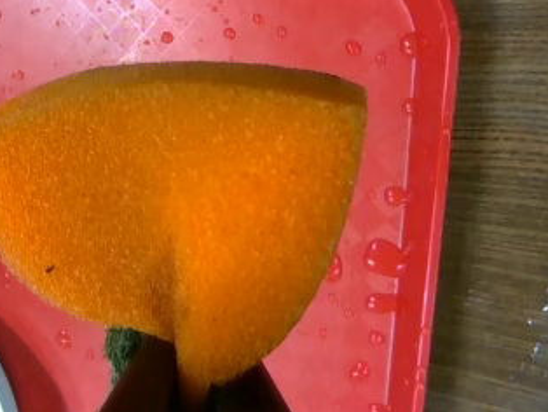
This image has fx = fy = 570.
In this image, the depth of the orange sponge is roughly 0.076 metres.
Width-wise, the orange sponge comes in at 0.048 metres.
